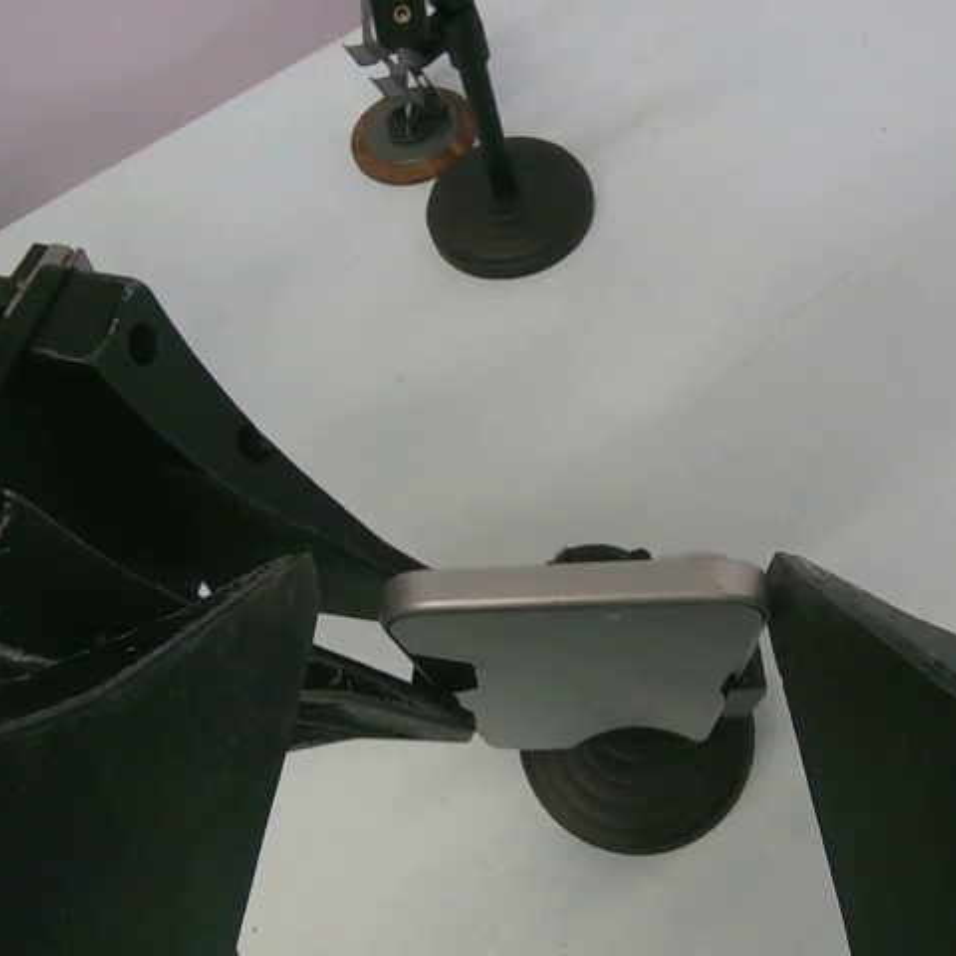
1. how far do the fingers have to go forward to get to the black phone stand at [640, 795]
3 centimetres.
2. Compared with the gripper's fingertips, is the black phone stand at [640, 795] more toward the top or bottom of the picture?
Bottom.
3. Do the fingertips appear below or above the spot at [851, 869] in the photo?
Above.
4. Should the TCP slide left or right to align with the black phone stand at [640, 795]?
Right.
